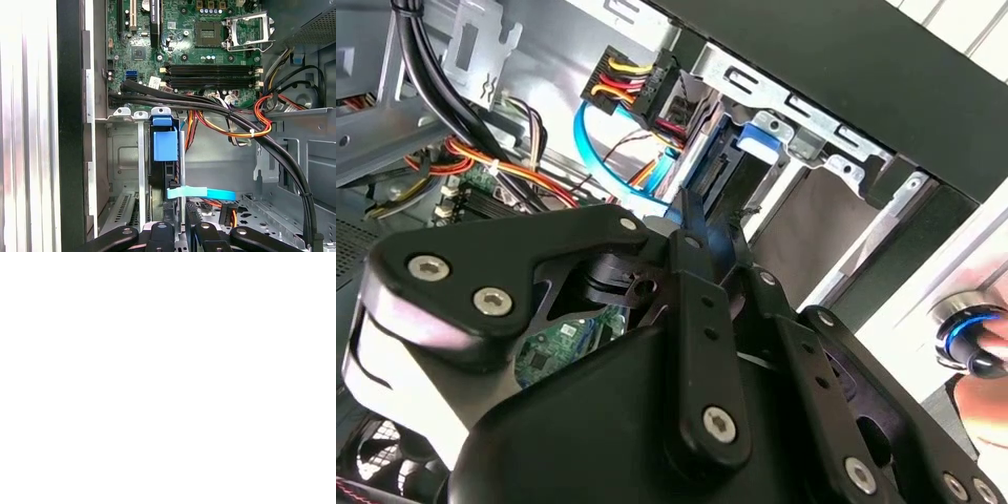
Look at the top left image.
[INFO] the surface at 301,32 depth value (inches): 11
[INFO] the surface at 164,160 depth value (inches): 7
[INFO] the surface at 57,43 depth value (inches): 6
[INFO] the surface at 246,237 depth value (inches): 4
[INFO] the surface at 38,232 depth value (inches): 13
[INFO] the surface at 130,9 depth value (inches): 12
